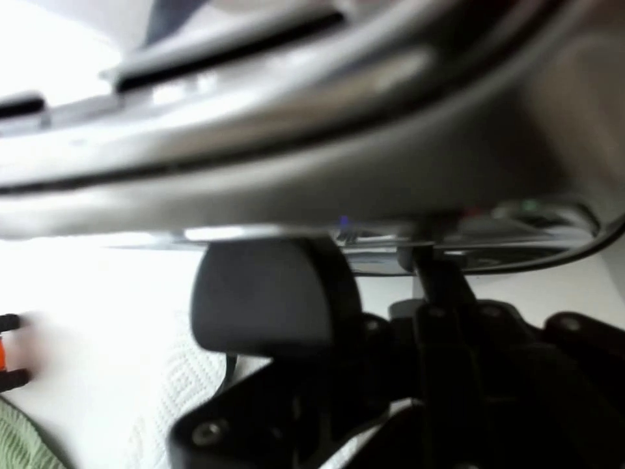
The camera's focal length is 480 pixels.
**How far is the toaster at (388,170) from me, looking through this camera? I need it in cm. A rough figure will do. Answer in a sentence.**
It's about 5 centimetres away.

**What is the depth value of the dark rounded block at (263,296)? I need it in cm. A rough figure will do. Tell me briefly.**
Approximately 9 centimetres.

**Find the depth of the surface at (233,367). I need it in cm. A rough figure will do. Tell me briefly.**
Approximately 27 centimetres.

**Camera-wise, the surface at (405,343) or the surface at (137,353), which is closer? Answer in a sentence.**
Pretty sure it's the surface at (405,343).

